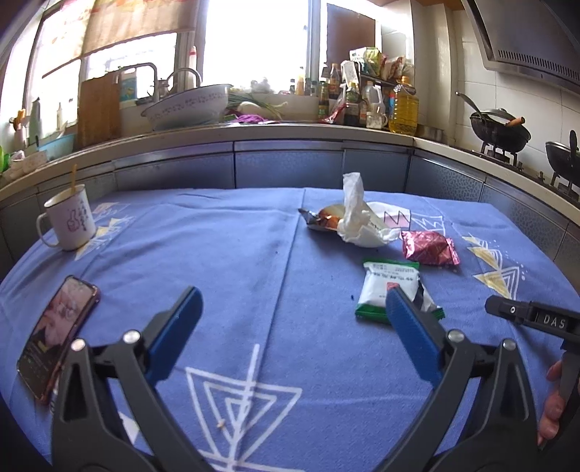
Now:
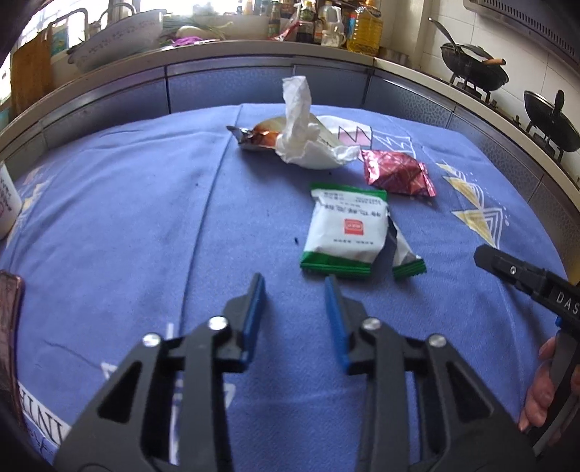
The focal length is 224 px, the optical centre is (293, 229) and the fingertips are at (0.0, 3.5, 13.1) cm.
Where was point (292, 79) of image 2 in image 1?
[350, 175]
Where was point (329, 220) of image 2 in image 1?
[376, 283]
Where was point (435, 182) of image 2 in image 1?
[460, 252]
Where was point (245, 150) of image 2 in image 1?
[312, 230]
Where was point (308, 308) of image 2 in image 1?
[359, 341]
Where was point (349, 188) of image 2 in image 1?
[391, 261]
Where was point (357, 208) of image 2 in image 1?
[396, 275]
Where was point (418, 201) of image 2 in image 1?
[445, 269]
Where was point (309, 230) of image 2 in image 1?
[362, 290]
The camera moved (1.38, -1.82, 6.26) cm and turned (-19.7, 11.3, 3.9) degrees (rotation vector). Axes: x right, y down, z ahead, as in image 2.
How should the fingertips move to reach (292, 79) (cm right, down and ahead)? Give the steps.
Match in image 1: (350, 175)
Lens distortion: too large to triangulate
Depth: about 17.8 cm
Right of the camera: about -0.1 cm
Down from the camera: about -14.2 cm
Offset = (right, down, depth) - fingertips = (-0.1, -14.2, 17.8) - (0.0, 3.5, 13.1) = (-0.1, -17.7, 4.7) cm
Between the fingers? no
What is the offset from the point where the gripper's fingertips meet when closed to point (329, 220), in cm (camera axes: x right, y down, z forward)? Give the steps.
Match in image 1: (376, 283)
Lens distortion: too large to triangulate
Depth: about 14.5 cm
Right of the camera = (x - centre x) * depth / focal length = (329 - 293) * 14.5 / 224 = 2.3 cm
Down from the camera = (y - centre y) * depth / focal length = (220 - 229) * 14.5 / 224 = -0.6 cm
Offset = (right, down, depth) - fingertips = (2.3, -0.6, 14.5) - (0.0, 3.5, 13.1) = (2.3, -4.1, 1.4) cm
Between the fingers? no
